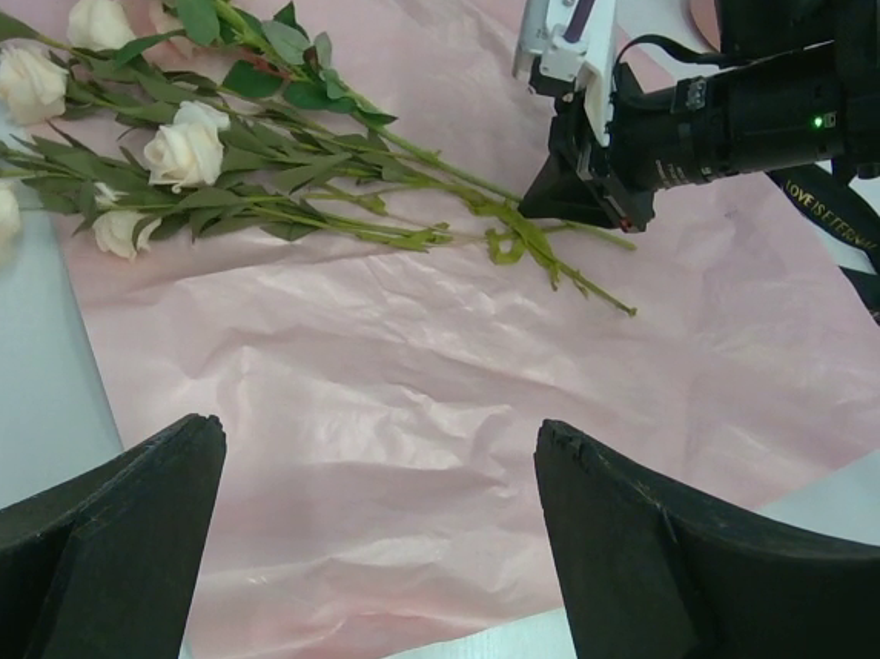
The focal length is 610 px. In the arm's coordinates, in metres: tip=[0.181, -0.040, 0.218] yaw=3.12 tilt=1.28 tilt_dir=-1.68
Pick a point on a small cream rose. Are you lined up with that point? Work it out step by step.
Small cream rose: at (28, 82)
Where the gripper would land if lowered vertically: (278, 525)
Error right in the picture ~ -0.163 m
Error up in the picture ~ 0.238 m
Picture right, in the arm's axes = (cos(yaw), sin(yaw)) = (cos(3.12), sin(3.12)) = (-1.000, 0.022)
Picture up, in the arm's axes = (-sin(yaw), cos(yaw)) = (-0.022, -1.000)
Move = error right * picture right + error up * picture up = -0.163 * (-1.000, 0.022) + 0.238 * (-0.022, -1.000) = (0.158, -0.242) m
Target = tip + move = (0.181, -0.040) + (0.158, -0.242) = (0.339, -0.282) m
Distance to move = sqrt(0.158**2 + (-0.242)**2) = 0.289 m
Lined up (within 0.02 m)? 0.289 >= 0.02, so no
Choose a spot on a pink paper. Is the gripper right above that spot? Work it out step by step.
Pink paper: at (383, 384)
Where the gripper would land if lowered vertically: (278, 525)
Error right in the picture ~ 0.059 m
Error up in the picture ~ 0.087 m
Picture right, in the arm's axes = (cos(yaw), sin(yaw)) = (cos(3.12), sin(3.12)) = (-1.000, 0.022)
Picture up, in the arm's axes = (-sin(yaw), cos(yaw)) = (-0.022, -1.000)
Move = error right * picture right + error up * picture up = 0.059 * (-1.000, 0.022) + 0.087 * (-0.022, -1.000) = (-0.061, -0.086) m
Target = tip + move = (0.181, -0.040) + (-0.061, -0.086) = (0.120, -0.126) m
Distance to move = sqrt((-0.061)**2 + (-0.086)**2) = 0.105 m
Lined up (within 0.02 m)? 0.105 >= 0.02, so no
